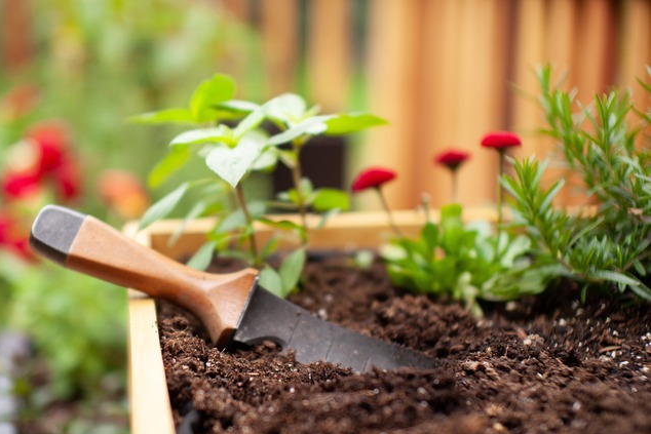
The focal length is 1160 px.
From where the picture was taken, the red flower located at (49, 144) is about 139.9cm away.
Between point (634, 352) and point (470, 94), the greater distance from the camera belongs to point (470, 94).
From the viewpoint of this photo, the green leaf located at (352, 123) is 84.6cm away.
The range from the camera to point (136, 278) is 84.1cm.
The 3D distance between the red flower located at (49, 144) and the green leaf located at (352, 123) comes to 63.8cm.
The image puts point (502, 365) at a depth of 78.2cm.
